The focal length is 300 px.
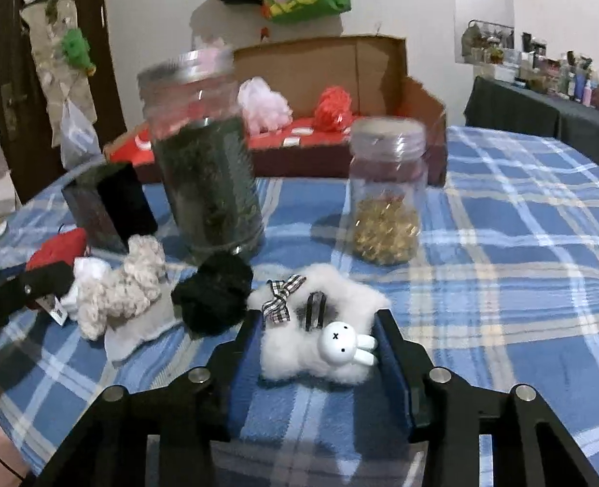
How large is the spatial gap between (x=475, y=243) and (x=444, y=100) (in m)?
1.238

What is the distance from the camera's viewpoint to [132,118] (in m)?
1.445

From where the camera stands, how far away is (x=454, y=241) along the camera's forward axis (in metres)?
0.177

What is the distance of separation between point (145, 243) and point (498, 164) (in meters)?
0.351

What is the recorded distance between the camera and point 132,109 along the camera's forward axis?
141.2 cm

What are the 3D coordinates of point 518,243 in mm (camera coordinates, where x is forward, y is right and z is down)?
(163, 148, 1)

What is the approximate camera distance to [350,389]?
4.38 inches

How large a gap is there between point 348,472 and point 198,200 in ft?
0.495

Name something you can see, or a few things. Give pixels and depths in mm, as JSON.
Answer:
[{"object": "white fluffy clip", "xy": [314, 354], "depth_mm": 105}, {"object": "black scrunchie", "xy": [214, 296], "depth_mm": 132}, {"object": "hard rabbit charm", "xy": [343, 342], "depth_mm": 100}, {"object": "beige scrunchie", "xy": [126, 290], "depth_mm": 147}, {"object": "checked bow", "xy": [283, 296], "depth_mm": 125}]

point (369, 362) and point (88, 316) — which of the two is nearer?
point (369, 362)

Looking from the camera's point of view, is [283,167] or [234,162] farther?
[283,167]

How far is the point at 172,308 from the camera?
0.153m

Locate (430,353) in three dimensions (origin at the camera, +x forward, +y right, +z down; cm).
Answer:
(11.8, 5.8, 5.0)

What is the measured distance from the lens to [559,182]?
232 millimetres

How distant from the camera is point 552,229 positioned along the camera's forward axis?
0.171 meters

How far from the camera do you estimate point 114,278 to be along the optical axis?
6.42 inches

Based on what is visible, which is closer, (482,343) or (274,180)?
(482,343)

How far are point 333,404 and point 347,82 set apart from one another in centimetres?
45.8
